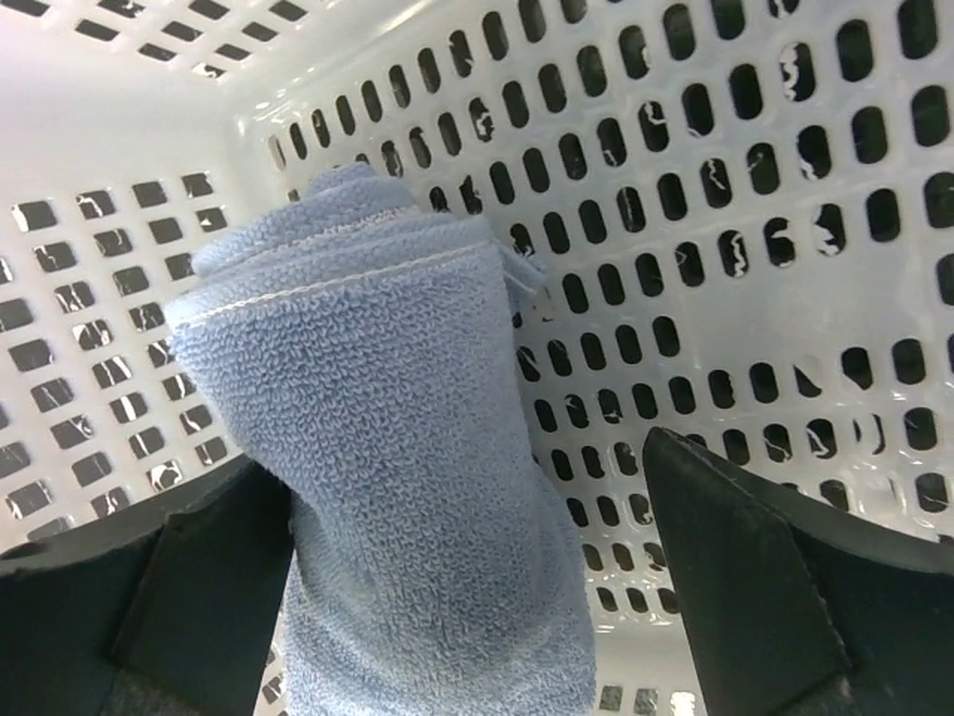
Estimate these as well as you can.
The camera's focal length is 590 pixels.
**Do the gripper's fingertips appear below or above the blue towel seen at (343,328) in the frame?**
below

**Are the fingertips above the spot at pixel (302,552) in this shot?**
yes

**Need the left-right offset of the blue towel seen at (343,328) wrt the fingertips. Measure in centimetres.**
2.2 centimetres to the left

